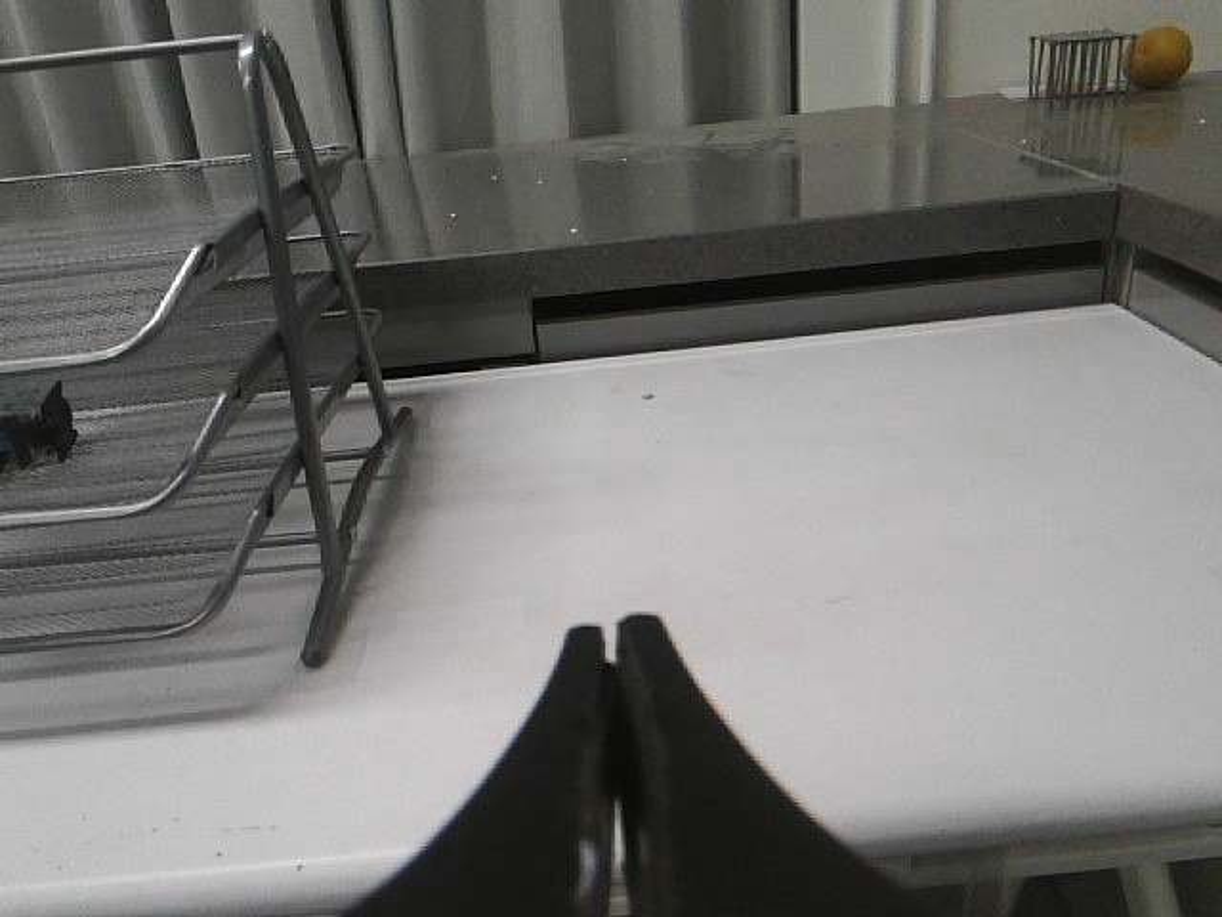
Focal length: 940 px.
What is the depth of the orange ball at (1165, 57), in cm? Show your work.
Physical size: about 7.4 cm
Edge pixels: (1129, 57), (1192, 57)
Size in the image = 1192 - 1129 = 63 px
Depth = focal length * physical size / size in the image = 940 * 7.4 / 63 = 110.4 cm
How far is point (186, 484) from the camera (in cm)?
37.0
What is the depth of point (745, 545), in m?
0.487
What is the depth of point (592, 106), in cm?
132.0
